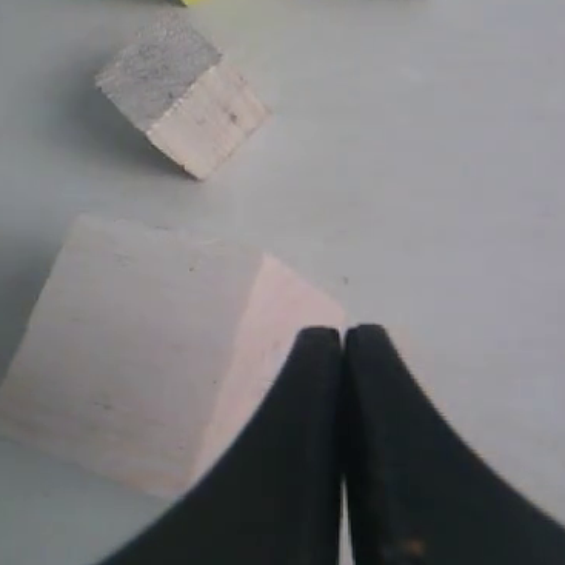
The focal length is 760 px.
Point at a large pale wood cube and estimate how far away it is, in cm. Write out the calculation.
Location: (162, 331)
Opposite edges: (119, 481), (219, 242)
Size in pixels = sqrt((219 - 119)^2 + (481 - 242)^2) = 259 px
Real size: about 7.5 cm
Distance from the camera = focal length * real size / size in pixels = 760 * 7.5 / 259 = 22.0 cm
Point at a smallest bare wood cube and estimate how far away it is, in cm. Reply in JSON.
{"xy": [173, 85], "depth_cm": 31.2}
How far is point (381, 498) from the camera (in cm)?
7.1
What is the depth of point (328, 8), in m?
0.381
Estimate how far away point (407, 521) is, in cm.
6.6
